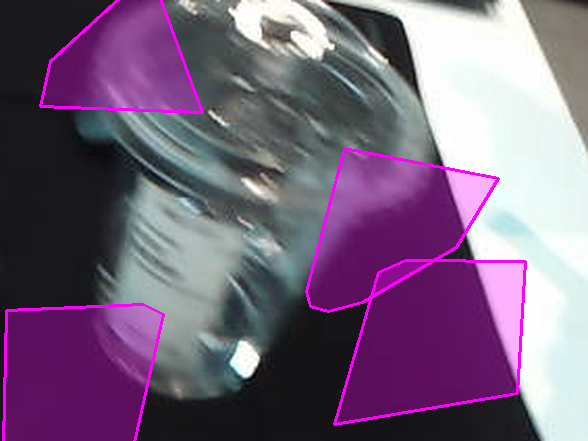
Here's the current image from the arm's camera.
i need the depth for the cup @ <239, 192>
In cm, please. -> Around 23.2 cm
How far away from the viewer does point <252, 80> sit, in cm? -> Around 26.0 cm
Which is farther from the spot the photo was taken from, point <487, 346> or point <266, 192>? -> Point <487, 346>
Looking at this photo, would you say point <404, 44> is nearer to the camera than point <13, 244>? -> No
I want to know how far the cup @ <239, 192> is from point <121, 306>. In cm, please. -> Around 7.6 cm
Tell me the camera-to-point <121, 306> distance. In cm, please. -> Around 28.7 cm
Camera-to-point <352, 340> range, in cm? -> Around 35.0 cm
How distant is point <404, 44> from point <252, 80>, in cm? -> Around 29.4 cm
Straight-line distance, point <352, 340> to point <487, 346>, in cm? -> Around 5.8 cm
